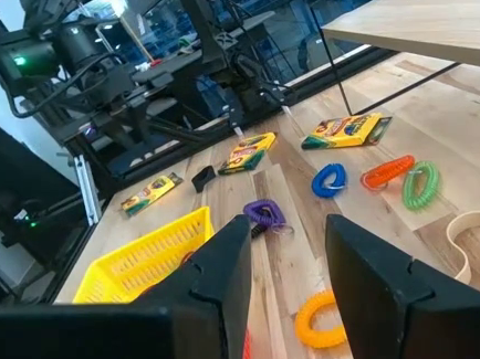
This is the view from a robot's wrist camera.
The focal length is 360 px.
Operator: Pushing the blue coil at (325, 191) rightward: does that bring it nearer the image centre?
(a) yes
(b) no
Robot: b
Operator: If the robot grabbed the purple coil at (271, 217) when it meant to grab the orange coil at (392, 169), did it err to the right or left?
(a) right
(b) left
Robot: b
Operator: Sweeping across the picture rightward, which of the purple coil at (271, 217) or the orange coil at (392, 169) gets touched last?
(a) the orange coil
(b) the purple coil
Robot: a
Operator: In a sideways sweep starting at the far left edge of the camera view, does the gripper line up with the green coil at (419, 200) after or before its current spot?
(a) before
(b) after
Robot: b
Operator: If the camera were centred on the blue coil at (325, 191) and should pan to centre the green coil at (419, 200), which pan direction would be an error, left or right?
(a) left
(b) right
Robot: a
